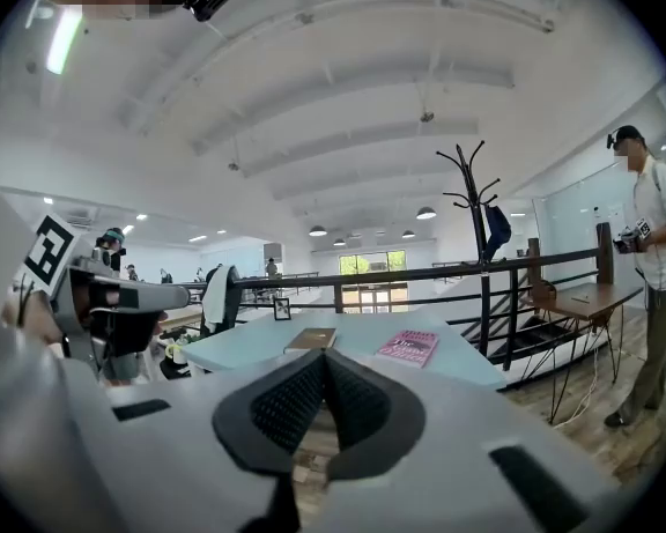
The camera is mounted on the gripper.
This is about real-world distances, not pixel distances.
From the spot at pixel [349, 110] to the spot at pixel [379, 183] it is two hundred fifty-six centimetres.
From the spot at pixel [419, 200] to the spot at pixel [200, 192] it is six hundred thirty-eight centimetres.
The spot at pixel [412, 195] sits five hundred thirty centimetres from the camera.
